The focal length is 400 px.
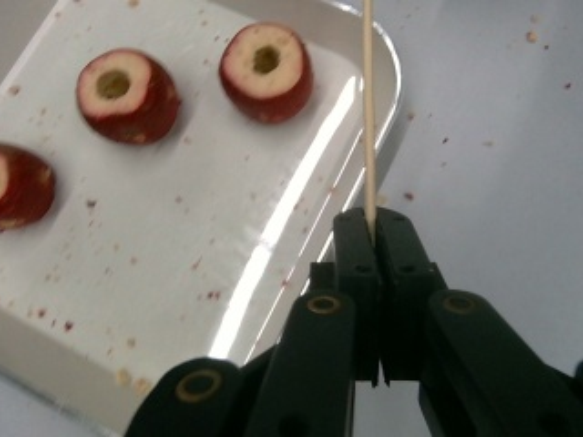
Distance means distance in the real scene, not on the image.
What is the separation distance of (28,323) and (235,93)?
10.4 cm

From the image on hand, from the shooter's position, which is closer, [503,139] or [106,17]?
[503,139]

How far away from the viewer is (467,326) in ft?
0.19

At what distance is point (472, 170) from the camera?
133 millimetres

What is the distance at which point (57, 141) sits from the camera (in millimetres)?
153

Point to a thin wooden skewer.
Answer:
(368, 110)

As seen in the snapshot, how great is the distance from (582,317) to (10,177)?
188 mm

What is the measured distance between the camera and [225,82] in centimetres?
12.8

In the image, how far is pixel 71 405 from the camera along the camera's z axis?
11.9 centimetres

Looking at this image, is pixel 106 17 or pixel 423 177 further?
pixel 106 17

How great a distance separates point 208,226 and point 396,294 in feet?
0.28

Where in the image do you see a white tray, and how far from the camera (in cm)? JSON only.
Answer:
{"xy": [388, 86], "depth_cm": 12.9}

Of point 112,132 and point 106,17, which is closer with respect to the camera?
point 112,132

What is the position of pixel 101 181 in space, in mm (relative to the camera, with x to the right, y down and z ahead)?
(-67, -13, 147)

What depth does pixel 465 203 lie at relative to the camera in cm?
13.1

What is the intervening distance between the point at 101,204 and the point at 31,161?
0.081ft

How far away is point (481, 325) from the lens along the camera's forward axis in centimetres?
5.9

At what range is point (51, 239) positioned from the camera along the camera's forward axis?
146 millimetres

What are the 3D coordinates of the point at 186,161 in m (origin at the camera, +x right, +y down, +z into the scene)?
(-0.037, -0.020, 0.145)
